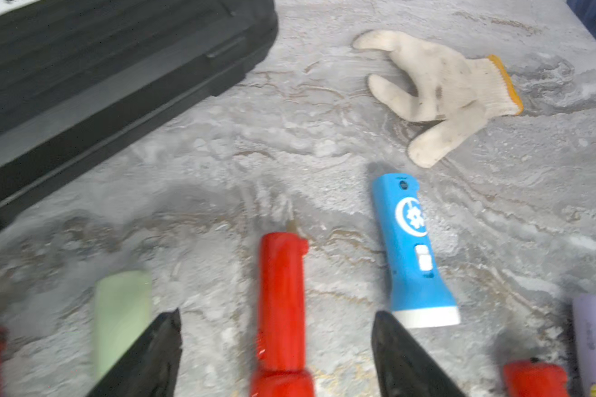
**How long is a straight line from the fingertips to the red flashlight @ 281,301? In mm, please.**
132 millimetres

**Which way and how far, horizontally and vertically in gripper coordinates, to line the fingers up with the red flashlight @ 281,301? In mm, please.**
right 4 millimetres / down 97 millimetres

